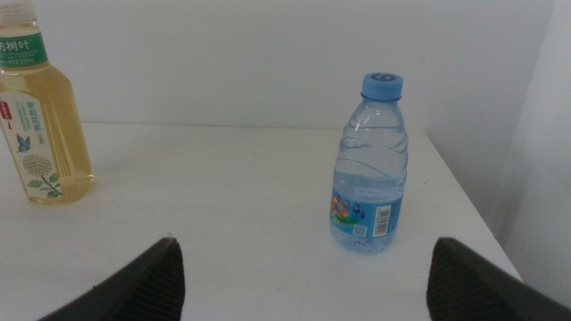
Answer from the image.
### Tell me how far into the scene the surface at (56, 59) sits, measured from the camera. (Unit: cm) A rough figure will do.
60

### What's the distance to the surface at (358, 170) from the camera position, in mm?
340

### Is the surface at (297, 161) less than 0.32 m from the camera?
No.

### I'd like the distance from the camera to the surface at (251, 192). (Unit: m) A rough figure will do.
0.47

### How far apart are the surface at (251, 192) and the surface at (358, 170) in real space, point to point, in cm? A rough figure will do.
17

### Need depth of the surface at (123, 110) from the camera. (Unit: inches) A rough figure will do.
25

